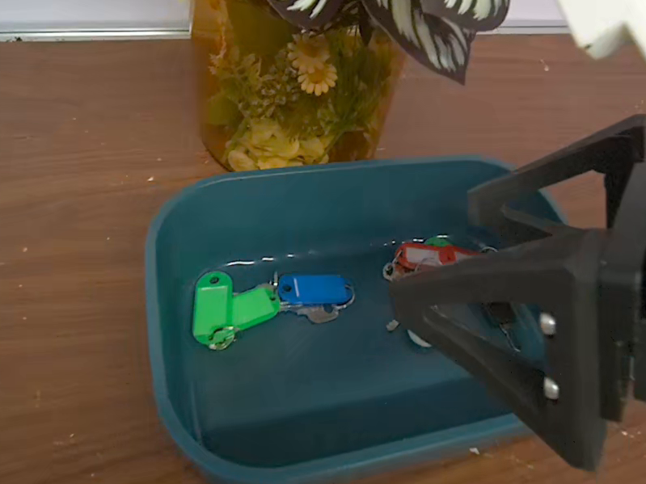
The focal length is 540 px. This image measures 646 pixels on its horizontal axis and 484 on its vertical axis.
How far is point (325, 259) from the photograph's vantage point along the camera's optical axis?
366 mm

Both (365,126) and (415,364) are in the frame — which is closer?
(415,364)

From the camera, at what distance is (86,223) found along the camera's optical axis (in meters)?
0.361

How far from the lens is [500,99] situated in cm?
50.7

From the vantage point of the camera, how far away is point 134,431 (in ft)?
0.947

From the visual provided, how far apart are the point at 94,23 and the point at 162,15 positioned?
61 mm

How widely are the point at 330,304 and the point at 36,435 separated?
0.168m

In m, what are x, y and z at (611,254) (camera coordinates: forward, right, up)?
(0.136, 0.073, -0.003)

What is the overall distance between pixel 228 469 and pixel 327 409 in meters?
0.095

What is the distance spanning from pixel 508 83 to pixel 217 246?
1.119 ft

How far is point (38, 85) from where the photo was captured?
0.434 metres

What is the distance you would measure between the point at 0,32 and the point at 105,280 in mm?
278

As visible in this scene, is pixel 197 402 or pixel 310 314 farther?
pixel 310 314

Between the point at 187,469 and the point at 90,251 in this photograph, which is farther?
the point at 90,251

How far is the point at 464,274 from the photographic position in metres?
0.167

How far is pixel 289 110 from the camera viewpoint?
36.7cm

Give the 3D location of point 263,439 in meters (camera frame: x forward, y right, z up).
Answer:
(0.293, -0.030, -0.095)

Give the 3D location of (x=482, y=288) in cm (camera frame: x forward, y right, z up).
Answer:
(16.3, 4.8, -1.3)

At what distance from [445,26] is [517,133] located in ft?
0.900

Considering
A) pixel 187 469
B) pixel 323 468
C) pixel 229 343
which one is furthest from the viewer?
pixel 229 343

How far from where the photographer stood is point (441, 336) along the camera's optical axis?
7.36 inches

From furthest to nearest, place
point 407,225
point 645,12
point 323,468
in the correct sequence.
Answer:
point 407,225 > point 323,468 > point 645,12

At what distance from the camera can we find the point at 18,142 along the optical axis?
0.395 meters
